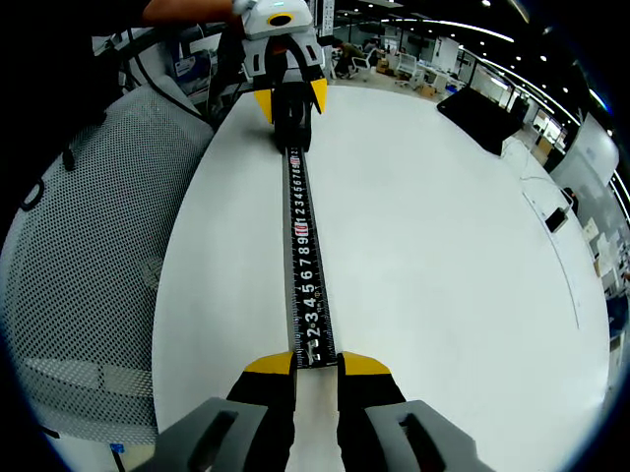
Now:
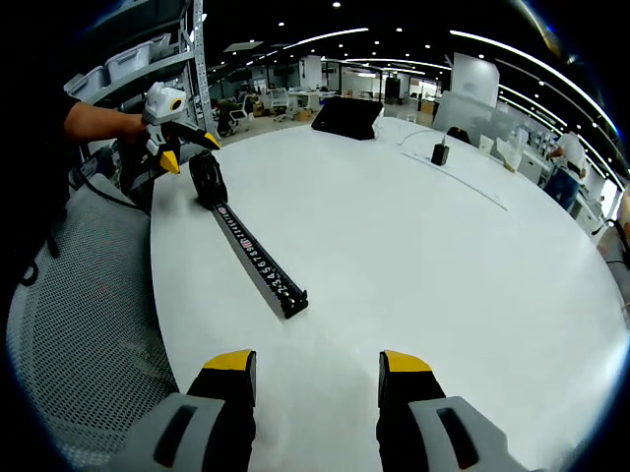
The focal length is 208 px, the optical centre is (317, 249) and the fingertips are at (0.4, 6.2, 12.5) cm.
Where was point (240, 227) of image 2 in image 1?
[305, 193]
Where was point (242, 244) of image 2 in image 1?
[295, 216]
